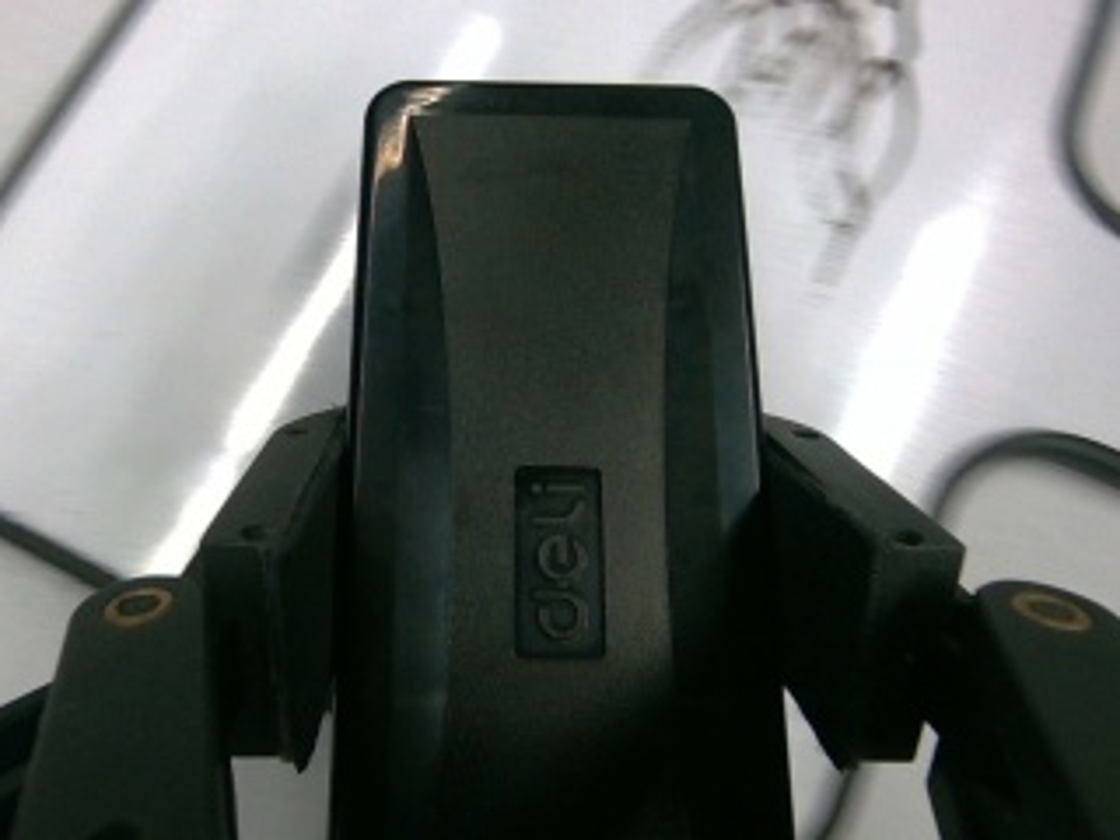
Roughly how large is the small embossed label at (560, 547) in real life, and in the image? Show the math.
Real size: about 1.9 cm
Edges: (560, 467), (560, 656)
Apparent size = 656 - 467 = 189 px
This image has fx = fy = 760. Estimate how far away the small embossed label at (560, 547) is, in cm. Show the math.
Depth = focal length * real size / apparent size = 760 * 1.9 / 189 = 7.6 cm
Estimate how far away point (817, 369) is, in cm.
12.0
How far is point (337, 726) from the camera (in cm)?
7.4
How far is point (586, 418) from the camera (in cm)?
8.1
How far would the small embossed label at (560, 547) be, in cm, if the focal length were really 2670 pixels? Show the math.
Depth = focal length * real size / apparent size = 2670 * 1.9 / 189 = 26.8 cm
